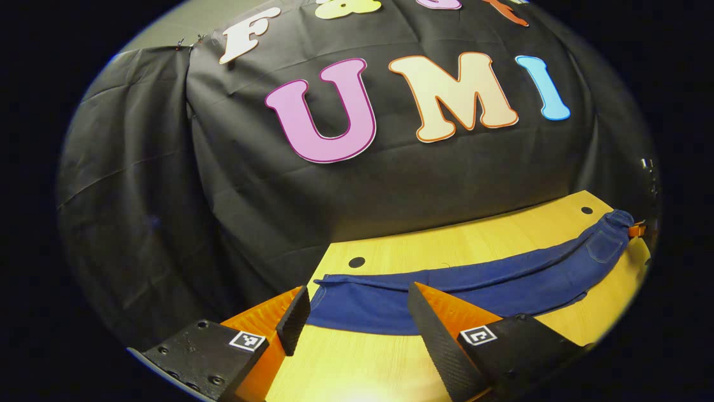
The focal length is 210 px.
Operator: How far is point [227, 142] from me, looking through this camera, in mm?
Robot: 602
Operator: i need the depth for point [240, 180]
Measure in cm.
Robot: 66.8
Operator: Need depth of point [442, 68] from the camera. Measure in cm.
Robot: 40.2
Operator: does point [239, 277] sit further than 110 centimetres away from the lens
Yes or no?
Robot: no
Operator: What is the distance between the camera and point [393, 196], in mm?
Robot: 607
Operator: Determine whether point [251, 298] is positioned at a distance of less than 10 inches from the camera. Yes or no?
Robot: no
